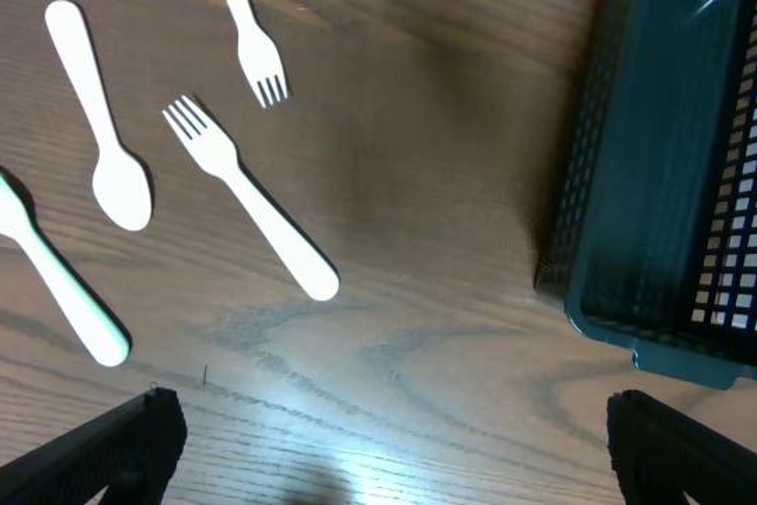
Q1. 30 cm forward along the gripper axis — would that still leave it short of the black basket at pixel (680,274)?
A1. No

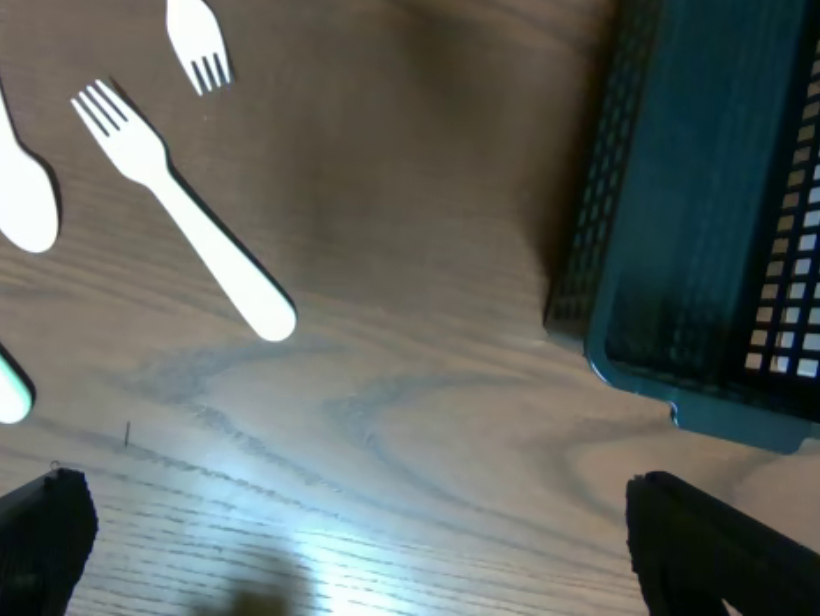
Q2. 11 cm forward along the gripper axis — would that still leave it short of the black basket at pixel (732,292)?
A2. Yes

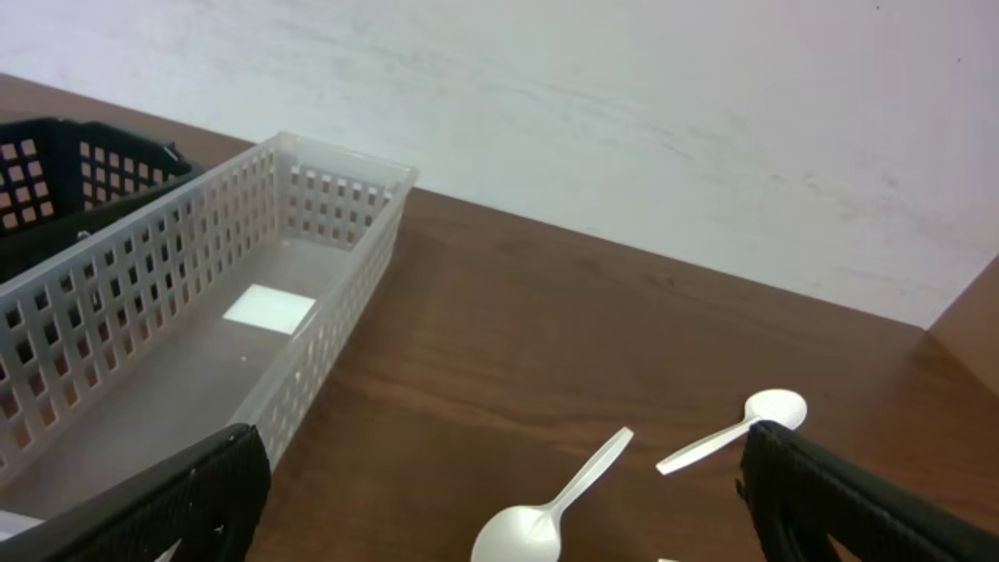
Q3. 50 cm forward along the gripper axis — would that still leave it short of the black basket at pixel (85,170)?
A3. No

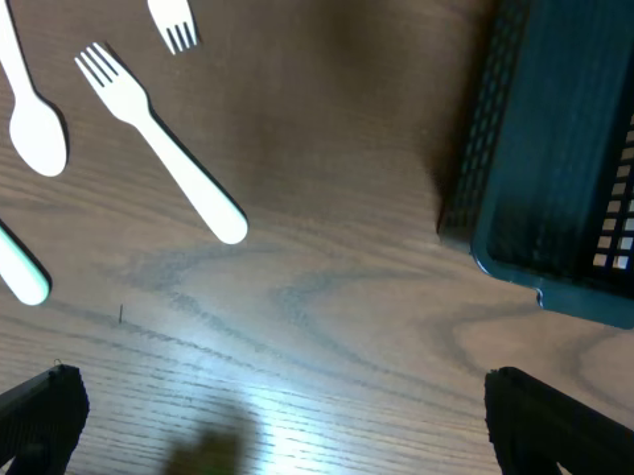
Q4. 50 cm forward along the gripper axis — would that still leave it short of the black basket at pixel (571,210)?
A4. No

